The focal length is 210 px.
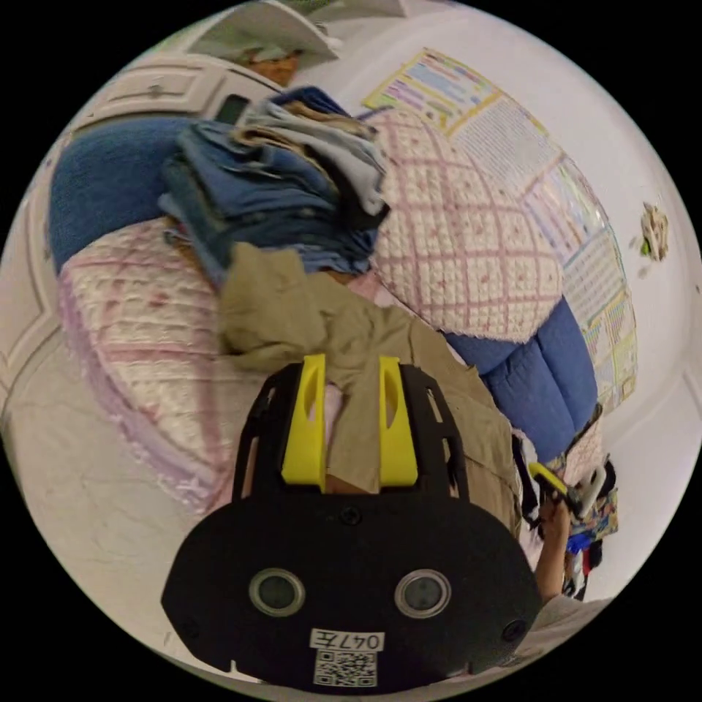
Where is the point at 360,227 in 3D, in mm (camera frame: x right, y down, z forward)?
(17, -434, 607)

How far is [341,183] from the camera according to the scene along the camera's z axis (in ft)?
1.305

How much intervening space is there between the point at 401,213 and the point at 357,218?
1.599ft

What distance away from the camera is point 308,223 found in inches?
17.39

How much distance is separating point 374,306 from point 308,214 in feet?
1.640

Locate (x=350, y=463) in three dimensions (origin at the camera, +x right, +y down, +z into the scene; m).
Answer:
(-0.010, 0.237, 0.423)

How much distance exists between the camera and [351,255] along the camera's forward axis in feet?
2.453

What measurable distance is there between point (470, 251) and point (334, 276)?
710 mm

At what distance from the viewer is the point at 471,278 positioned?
919 millimetres

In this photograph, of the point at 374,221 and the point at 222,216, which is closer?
the point at 222,216

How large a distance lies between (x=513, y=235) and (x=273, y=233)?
1.211 metres

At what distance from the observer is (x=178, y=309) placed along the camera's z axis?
0.357 meters

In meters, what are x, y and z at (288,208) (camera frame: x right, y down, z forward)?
(-0.144, -0.322, 0.362)

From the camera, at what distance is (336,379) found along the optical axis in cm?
52.9

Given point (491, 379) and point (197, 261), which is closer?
point (197, 261)

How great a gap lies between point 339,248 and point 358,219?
0.433 feet

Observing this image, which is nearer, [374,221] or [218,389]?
[218,389]

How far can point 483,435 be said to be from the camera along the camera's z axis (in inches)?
33.32

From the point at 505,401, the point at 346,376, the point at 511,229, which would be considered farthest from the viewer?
the point at 505,401

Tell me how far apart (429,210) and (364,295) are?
0.577m

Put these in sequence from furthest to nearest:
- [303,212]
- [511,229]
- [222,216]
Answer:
1. [511,229]
2. [303,212]
3. [222,216]

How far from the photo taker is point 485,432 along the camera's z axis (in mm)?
876

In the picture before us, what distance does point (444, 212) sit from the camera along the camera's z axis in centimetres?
83.2
